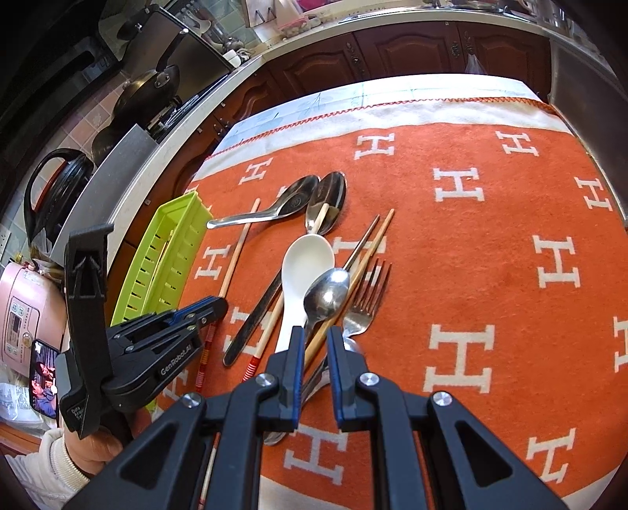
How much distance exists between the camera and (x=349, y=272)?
0.19m

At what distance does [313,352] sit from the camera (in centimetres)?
16.4

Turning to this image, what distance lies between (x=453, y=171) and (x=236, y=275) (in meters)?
0.24

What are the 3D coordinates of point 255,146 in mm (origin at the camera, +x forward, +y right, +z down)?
(368, -103, -216)

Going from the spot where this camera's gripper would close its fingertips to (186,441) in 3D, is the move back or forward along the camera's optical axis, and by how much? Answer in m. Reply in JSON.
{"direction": "back", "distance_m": 0.082}

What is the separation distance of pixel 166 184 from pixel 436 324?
1.802 ft

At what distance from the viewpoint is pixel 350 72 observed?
647mm

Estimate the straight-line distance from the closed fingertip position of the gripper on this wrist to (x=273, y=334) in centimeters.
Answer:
7.4

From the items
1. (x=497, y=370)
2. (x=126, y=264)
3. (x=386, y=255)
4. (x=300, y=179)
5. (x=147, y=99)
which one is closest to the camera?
(x=497, y=370)

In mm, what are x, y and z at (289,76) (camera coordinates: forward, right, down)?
(707, -101, -758)

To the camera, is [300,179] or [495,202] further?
[300,179]

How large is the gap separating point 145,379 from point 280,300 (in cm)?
12.3

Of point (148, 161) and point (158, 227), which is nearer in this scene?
point (158, 227)

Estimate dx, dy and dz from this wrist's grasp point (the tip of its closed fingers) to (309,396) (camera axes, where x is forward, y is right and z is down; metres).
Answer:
(0.024, -0.005, 0.053)

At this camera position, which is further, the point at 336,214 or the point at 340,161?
the point at 340,161

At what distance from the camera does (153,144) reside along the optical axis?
1.355 feet

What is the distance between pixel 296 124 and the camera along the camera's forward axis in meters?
0.34

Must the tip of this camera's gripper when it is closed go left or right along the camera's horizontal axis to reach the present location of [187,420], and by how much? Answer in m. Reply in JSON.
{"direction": "left", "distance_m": 0.040}

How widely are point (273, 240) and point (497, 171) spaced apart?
23.9 cm

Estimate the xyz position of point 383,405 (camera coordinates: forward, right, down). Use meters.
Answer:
(0.064, 0.021, 0.042)

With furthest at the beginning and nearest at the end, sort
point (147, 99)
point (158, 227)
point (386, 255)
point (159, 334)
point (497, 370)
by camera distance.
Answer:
point (147, 99), point (158, 227), point (386, 255), point (159, 334), point (497, 370)

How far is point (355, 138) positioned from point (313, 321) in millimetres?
228

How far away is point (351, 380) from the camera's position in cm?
8.0

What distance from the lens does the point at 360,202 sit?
0.22 m

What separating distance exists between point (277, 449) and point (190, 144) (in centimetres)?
61.7

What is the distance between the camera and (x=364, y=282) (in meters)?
0.18

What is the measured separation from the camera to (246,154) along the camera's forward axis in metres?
0.37
